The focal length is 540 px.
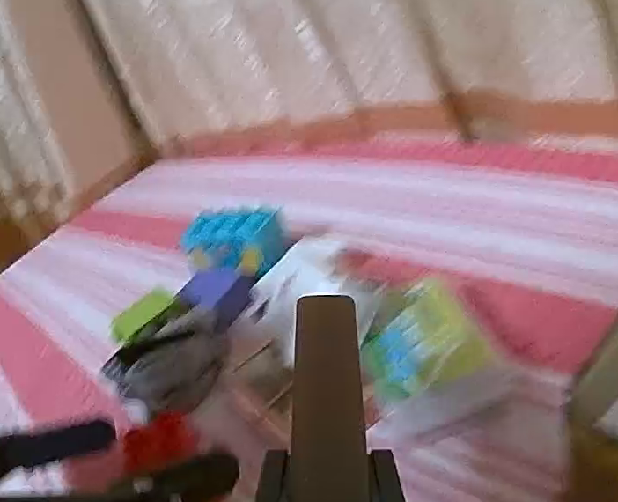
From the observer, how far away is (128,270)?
0.453 meters

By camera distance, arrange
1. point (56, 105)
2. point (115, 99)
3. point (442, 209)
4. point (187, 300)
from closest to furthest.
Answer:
1. point (187, 300)
2. point (442, 209)
3. point (56, 105)
4. point (115, 99)

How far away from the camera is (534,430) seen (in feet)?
0.603

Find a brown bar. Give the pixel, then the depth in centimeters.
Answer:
[328,424], 10.9 centimeters

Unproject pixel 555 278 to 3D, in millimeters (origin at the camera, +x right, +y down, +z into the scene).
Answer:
(126, 11, 257)

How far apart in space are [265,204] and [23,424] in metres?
0.269

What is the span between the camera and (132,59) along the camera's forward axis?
67.3 cm

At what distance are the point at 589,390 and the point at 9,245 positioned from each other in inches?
53.52

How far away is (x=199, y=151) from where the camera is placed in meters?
0.711

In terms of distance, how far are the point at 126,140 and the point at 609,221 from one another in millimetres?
670

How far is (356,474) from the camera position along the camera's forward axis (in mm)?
99

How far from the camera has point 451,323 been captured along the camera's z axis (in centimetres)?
21.3

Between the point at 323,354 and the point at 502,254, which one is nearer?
the point at 323,354

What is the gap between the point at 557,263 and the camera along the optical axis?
0.874ft

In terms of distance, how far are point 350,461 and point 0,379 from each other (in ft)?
1.221

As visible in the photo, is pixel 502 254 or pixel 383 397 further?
pixel 502 254

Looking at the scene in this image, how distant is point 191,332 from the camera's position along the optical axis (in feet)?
0.878

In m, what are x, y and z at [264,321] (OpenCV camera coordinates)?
(-0.026, 0.040, 0.308)
